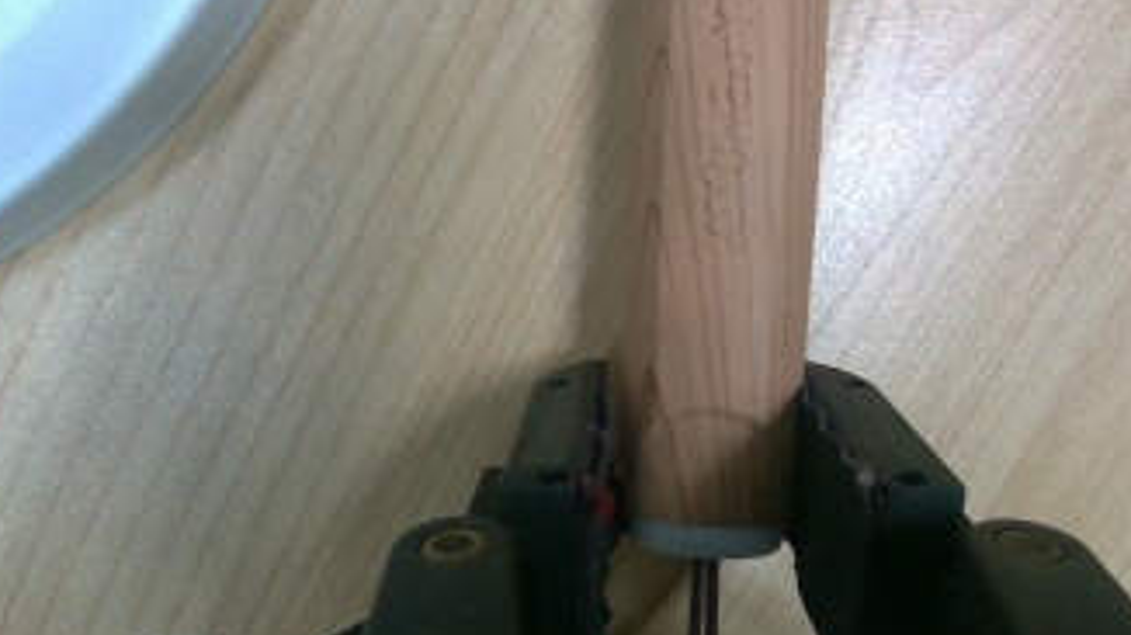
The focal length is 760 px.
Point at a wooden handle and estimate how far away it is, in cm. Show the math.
Location: (712, 348)
Edges: (635, 262), (808, 275)
Span in pixels = sqrt((808 - 635)**2 + (275 - 262)**2) = 173 px
Actual span ~ 1.9 cm
Depth = focal length * actual span / span in pixels = 760 * 1.9 / 173 = 8.3 cm
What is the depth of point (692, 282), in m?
0.081
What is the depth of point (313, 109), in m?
0.100
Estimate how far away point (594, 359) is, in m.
0.110
